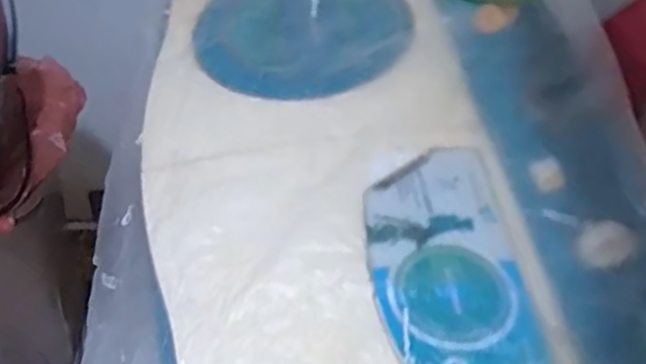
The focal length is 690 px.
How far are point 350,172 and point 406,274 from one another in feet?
0.434

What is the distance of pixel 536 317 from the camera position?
2.149 feet

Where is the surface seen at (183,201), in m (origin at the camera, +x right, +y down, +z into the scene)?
(-0.154, 0.022, 0.745)

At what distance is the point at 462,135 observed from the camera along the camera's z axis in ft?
2.595

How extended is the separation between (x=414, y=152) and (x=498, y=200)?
0.321 ft

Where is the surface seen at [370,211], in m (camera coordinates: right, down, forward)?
(0.045, 0.030, 0.718)

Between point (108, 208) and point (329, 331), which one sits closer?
point (329, 331)

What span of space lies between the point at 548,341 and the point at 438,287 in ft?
0.329

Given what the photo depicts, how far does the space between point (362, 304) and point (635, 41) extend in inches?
17.88

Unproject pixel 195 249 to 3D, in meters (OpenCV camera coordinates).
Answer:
(-0.133, 0.070, 0.705)

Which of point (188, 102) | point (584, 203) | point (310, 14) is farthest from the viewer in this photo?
point (310, 14)

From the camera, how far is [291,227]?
0.706 m

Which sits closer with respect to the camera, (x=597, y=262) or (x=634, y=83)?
(x=597, y=262)

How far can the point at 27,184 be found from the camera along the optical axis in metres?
0.928

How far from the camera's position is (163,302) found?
672mm

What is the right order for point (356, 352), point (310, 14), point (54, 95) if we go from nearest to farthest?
point (356, 352) < point (310, 14) < point (54, 95)

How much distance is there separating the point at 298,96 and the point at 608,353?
41.6cm

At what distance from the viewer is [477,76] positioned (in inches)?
33.07

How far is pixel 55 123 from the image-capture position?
39.59 inches

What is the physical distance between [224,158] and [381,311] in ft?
0.853

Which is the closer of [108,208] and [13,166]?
[108,208]

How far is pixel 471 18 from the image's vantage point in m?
0.904

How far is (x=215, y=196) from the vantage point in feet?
2.442
